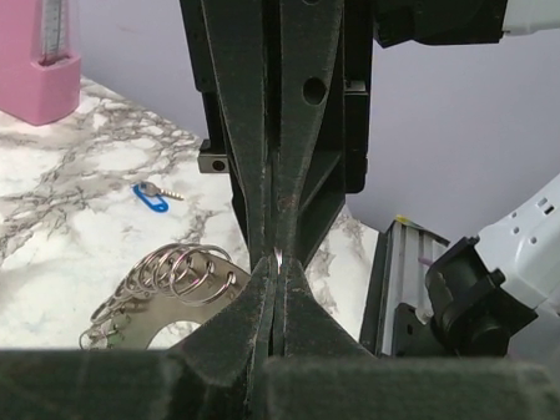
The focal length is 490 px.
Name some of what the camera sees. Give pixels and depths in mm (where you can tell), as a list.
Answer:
- keyring (167, 279)
- blue key (154, 201): 542 mm

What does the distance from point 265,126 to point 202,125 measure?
1.955 feet

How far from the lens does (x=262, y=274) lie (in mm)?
129

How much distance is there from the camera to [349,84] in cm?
19.8

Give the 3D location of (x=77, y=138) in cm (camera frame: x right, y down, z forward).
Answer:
(-23.6, -8.3, 58.0)

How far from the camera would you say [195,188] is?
594 mm

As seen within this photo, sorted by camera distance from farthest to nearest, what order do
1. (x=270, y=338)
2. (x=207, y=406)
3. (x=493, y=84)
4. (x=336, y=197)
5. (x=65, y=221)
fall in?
(x=493, y=84), (x=65, y=221), (x=336, y=197), (x=270, y=338), (x=207, y=406)

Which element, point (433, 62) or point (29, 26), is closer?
point (29, 26)

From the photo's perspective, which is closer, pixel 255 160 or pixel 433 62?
pixel 255 160

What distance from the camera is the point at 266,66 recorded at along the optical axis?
0.173m

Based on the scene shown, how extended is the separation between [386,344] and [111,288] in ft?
0.921

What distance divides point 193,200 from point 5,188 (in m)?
0.192

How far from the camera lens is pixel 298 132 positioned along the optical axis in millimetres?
167

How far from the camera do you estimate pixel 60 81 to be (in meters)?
0.572

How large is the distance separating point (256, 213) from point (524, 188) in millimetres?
621

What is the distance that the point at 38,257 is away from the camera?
1.368 feet

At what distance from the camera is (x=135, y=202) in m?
0.528

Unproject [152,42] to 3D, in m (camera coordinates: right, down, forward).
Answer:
(-0.183, -0.242, 0.712)
